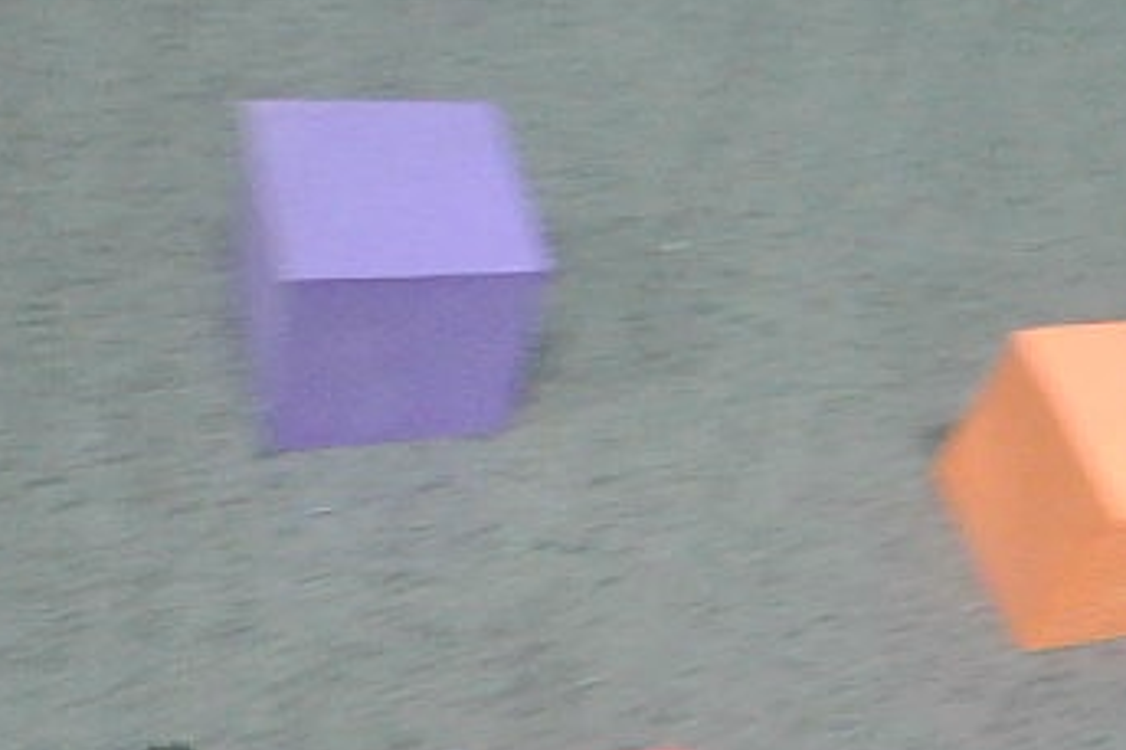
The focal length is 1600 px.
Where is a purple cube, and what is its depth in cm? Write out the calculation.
Pixel: (397, 270)
Endpoints: (397, 103), (397, 437)
Span in pixels = 437 - 103 = 334 px
Actual span ≈ 8.3 cm
Distance = focal length × actual span / span in pixels = 1600 × 8.3 / 334 = 39.8 cm
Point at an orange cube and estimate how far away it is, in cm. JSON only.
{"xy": [1117, 476], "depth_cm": 38.8}
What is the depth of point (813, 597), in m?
0.416
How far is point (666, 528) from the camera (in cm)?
41.7
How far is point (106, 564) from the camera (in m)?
0.366
